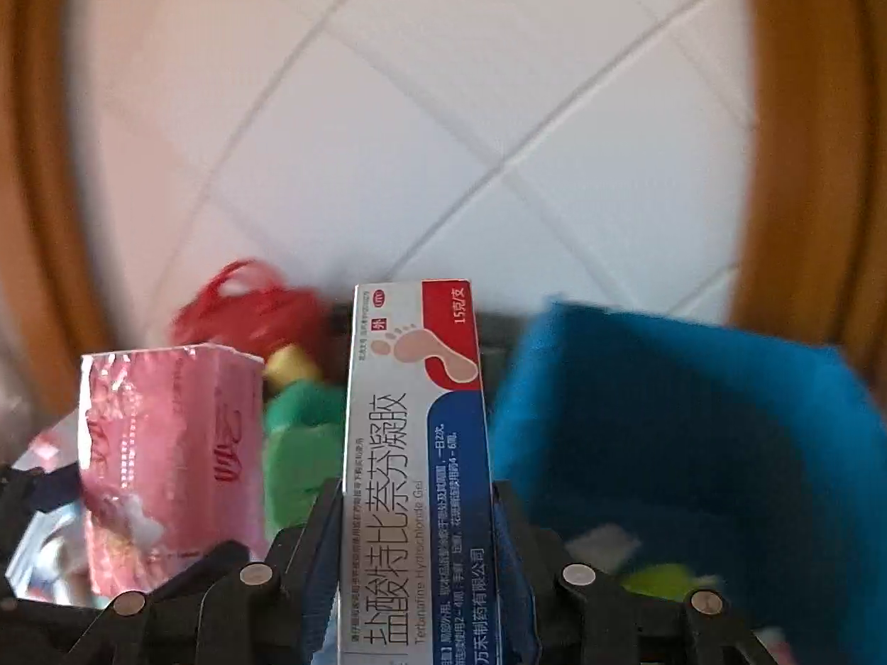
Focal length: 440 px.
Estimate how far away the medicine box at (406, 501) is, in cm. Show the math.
Actual span ≈ 4.1 cm
Opposite edges: (344, 503), (492, 500)
Span in pixels = √((492 − 344)² + (503 − 500)²) = 148 px
Distance from the camera = focal length × actual span ÷ span in pixels = 440 × 4.1 ÷ 148 = 12.2 cm
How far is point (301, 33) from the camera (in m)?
0.583
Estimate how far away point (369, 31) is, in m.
0.570
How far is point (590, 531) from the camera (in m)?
0.542
